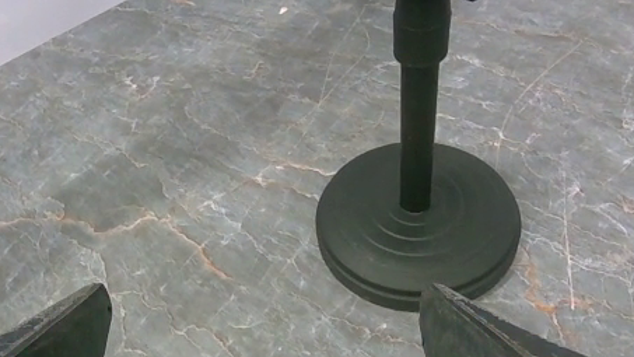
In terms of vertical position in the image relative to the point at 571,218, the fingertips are further down.
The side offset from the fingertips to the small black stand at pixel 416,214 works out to 8 centimetres right.
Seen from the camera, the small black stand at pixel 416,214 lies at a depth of 30 centimetres.
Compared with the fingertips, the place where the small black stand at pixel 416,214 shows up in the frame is higher.
